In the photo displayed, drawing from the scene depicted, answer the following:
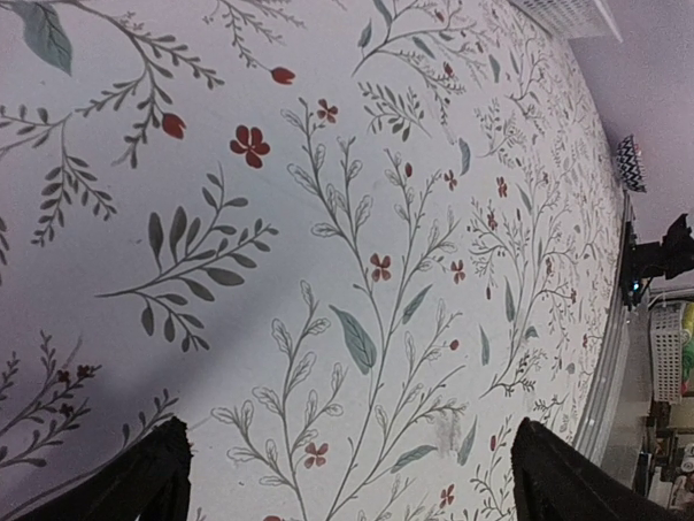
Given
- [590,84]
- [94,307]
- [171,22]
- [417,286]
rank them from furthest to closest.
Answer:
[590,84] > [417,286] > [171,22] > [94,307]

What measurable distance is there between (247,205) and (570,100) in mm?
531

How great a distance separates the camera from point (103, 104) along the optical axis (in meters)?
0.107

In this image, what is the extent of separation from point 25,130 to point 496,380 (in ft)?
0.894

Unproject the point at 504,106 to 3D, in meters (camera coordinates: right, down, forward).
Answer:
(0.135, -0.131, 0.298)

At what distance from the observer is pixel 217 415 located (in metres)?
0.122

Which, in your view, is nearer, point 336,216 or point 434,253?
point 336,216

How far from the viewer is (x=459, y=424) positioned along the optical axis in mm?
205

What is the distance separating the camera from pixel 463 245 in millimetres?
225

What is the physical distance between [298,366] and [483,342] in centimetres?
13.3

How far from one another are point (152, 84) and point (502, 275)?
23.3 centimetres

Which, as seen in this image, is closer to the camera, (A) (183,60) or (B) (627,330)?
(A) (183,60)

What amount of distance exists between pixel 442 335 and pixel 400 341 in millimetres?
34

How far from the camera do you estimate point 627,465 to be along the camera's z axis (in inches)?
21.68

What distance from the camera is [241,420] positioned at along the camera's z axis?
0.417ft

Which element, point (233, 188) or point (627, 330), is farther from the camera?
point (627, 330)

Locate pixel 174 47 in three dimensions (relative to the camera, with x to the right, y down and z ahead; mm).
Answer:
(-66, -80, 124)

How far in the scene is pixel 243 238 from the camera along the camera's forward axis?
13.7 centimetres

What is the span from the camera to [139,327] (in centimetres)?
11.0

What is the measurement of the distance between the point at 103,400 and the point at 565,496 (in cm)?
12.5

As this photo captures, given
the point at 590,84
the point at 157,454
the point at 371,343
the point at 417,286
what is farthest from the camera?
the point at 590,84

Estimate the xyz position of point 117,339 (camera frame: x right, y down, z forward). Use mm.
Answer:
(-70, 25, 105)

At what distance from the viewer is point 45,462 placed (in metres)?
0.082
